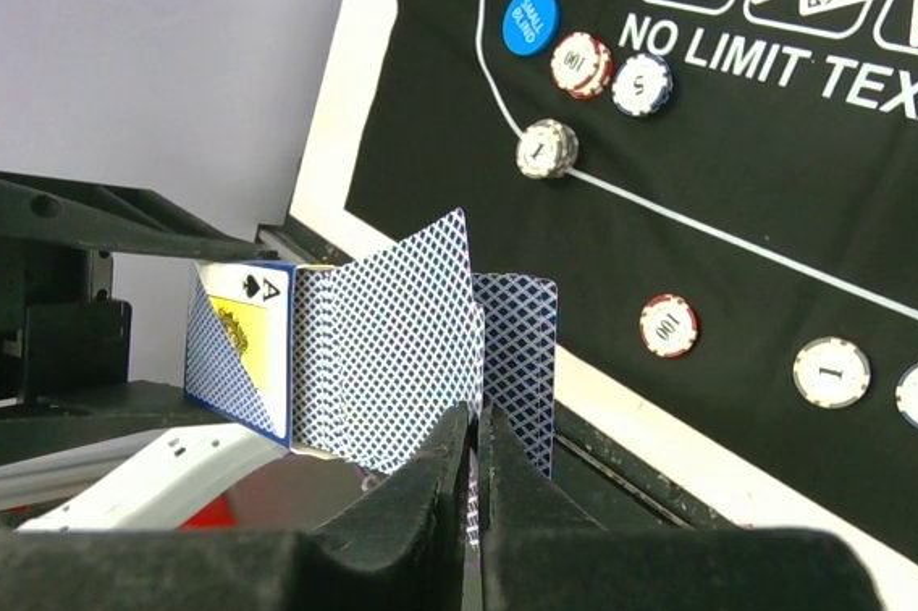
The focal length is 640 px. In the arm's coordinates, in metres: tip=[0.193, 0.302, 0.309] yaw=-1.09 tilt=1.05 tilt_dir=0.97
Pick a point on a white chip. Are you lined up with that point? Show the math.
White chip: at (829, 367)
Where the gripper would land if lowered straight down: (542, 411)
Offset right in the picture ≈ 0.014 m
Offset up in the picture ≈ 0.002 m
Picture right, in the arm's axes = (cos(yaw), sin(yaw)) = (cos(-1.09), sin(-1.09)) = (0.462, -0.887)
Picture up, in the arm's axes = (-sin(yaw), cos(yaw)) = (0.887, 0.462)
Move = offset right * picture right + offset up * picture up = 0.014 * (0.462, -0.887) + 0.002 * (0.887, 0.462) = (0.008, -0.011) m
Goal = tip + move = (0.193, 0.302) + (0.008, -0.011) = (0.201, 0.291) m
Distance to move = sqrt(0.008^2 + (-0.011)^2) = 0.014 m
Lined up (within 0.02 m)? 0.014 < 0.02, so yes
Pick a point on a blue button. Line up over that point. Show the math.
Blue button: at (532, 15)
Where the gripper would land if lowered straight down: (542, 411)
Offset right in the picture ≈ -0.189 m
Offset up in the picture ≈ 0.268 m
Picture right, in the arm's axes = (cos(yaw), sin(yaw)) = (cos(-1.09), sin(-1.09)) = (0.462, -0.887)
Picture up, in the arm's axes = (-sin(yaw), cos(yaw)) = (0.887, 0.462)
Move = offset right * picture right + offset up * picture up = -0.189 * (0.462, -0.887) + 0.268 * (0.887, 0.462) = (0.150, 0.291) m
Goal = tip + move = (0.193, 0.302) + (0.150, 0.291) = (0.343, 0.593) m
Distance to move = sqrt(0.150^2 + 0.291^2) = 0.327 m
Lined up before moving (within 0.02 m)? 0.327 >= 0.02, so no
